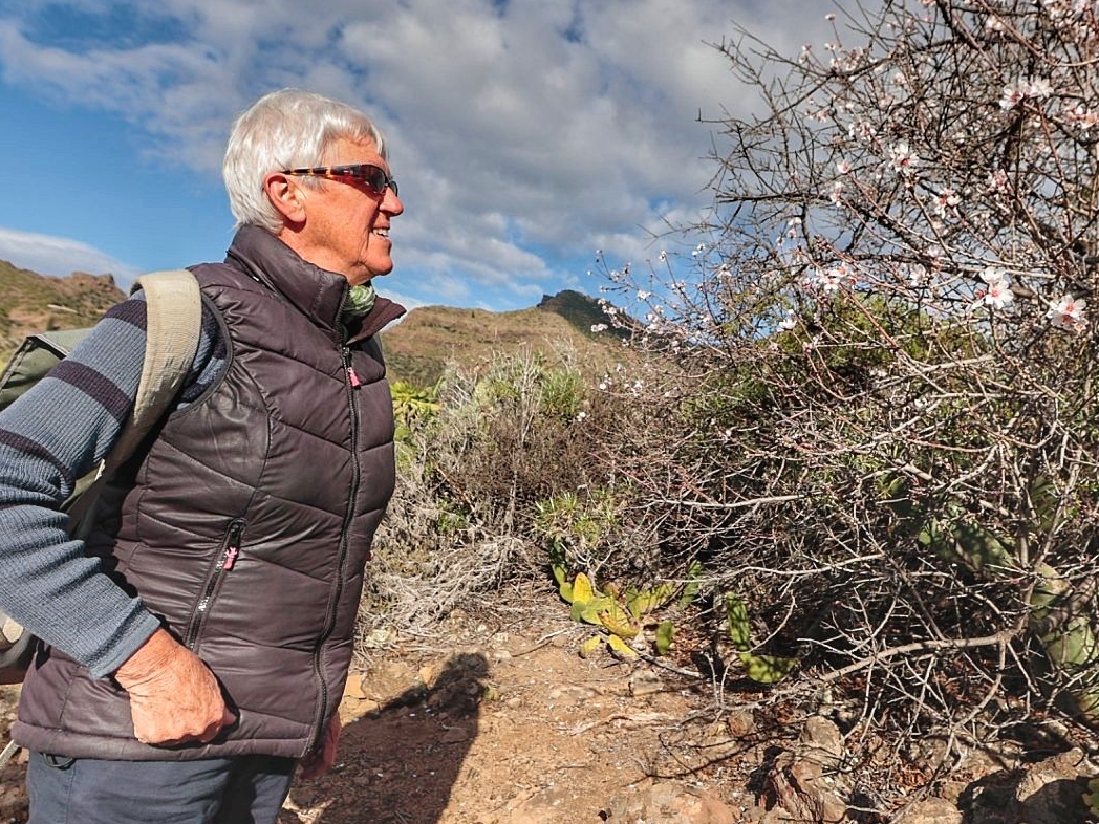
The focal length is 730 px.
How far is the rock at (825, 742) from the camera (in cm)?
294.1
